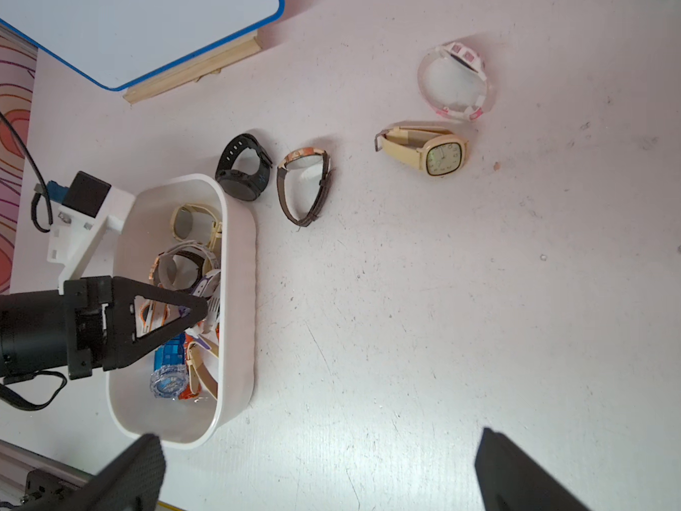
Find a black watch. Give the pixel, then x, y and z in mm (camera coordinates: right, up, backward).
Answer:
(243, 175), at (-103, 79, -354)

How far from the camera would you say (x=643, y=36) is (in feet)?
0.86

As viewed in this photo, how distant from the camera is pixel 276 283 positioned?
36.0cm

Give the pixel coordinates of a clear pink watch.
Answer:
(456, 79)

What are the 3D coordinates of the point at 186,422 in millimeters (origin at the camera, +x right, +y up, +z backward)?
(-162, -162, -346)

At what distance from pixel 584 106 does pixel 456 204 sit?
0.376 ft

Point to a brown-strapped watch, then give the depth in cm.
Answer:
(305, 185), 36.3 cm

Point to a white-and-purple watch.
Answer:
(208, 287)

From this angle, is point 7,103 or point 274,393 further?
point 7,103

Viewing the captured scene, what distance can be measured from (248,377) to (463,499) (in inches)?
8.40

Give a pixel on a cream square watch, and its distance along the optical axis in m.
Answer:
[427,154], 0.291 m

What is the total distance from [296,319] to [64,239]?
21.1 centimetres

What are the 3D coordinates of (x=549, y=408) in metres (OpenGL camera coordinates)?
(0.153, -0.105, -0.255)

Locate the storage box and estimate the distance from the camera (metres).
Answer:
(242,282), 0.344 metres

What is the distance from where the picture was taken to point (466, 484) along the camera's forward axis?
0.880 ft

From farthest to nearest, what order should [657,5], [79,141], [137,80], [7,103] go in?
[7,103]
[79,141]
[137,80]
[657,5]

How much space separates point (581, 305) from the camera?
0.26m

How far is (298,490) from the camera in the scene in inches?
12.66

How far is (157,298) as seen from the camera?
292 mm

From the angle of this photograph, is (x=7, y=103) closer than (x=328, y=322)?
No

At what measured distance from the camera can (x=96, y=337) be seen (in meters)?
0.26

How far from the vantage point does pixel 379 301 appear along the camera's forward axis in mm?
315

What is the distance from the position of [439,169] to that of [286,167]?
0.507 feet
